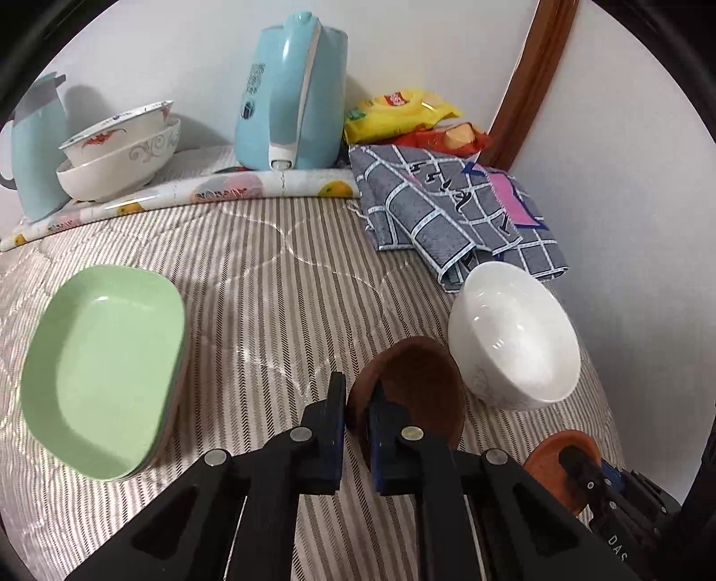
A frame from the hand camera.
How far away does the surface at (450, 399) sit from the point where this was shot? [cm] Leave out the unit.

12

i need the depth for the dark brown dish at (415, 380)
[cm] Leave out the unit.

13

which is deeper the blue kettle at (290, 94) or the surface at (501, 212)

surface at (501, 212)

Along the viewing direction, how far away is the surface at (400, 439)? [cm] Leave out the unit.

7

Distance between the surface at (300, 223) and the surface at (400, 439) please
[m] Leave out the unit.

0.24

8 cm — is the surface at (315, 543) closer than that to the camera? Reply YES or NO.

NO.

